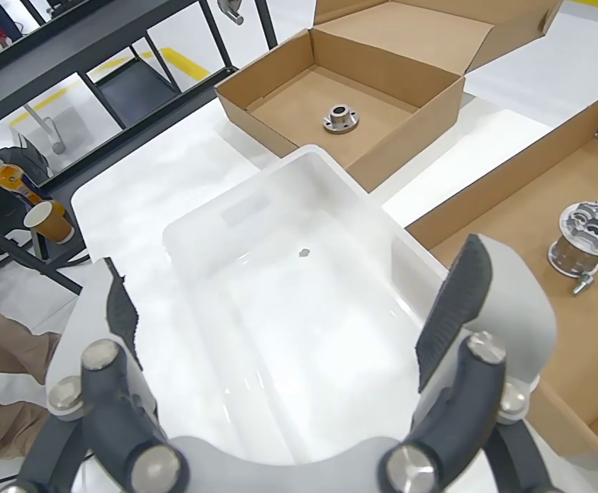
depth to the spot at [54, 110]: 233.3 cm.
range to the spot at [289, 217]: 43.6 cm.
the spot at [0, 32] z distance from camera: 222.5 cm.
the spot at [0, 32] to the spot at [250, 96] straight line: 293.7 cm.
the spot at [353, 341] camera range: 34.2 cm.
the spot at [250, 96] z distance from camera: 59.3 cm.
